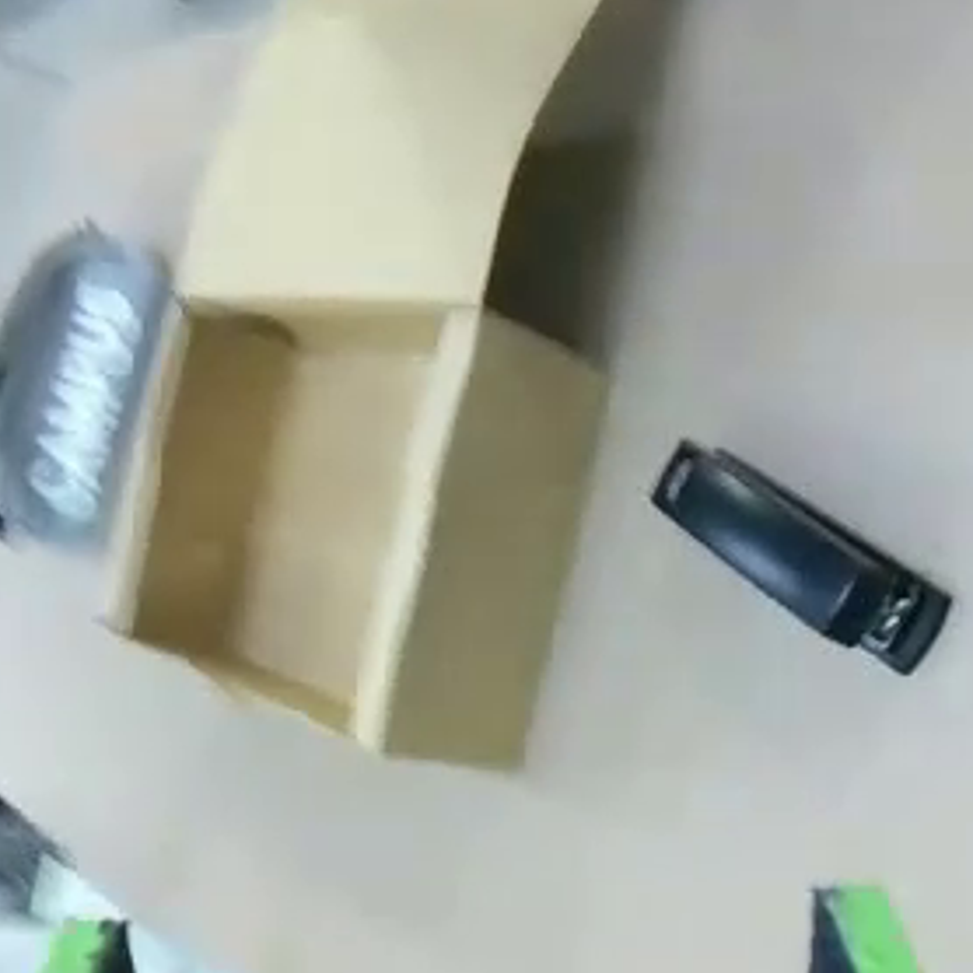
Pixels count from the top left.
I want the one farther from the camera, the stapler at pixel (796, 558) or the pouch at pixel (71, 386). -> The pouch is the farther one.
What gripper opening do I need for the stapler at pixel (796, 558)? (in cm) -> My estimate is 3.2 cm.
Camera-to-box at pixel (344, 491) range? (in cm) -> Depth: 67.2 cm.
